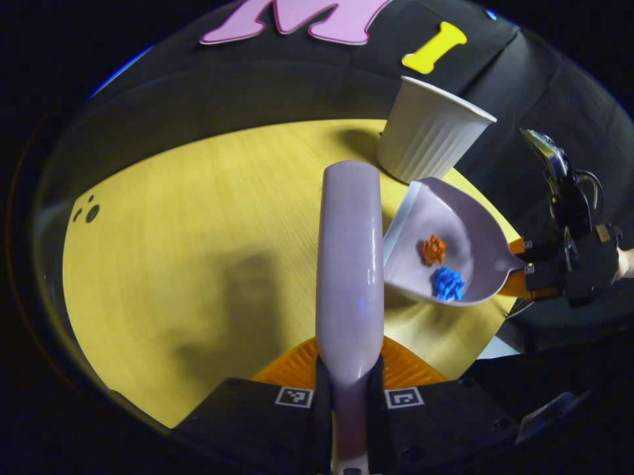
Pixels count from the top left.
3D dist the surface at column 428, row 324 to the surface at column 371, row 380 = 21.8 centimetres.
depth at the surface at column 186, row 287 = 23.1 centimetres.
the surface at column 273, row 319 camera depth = 23.1 centimetres.
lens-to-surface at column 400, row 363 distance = 8.7 centimetres.
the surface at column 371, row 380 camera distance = 7.6 centimetres.
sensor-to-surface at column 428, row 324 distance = 24.1 centimetres.
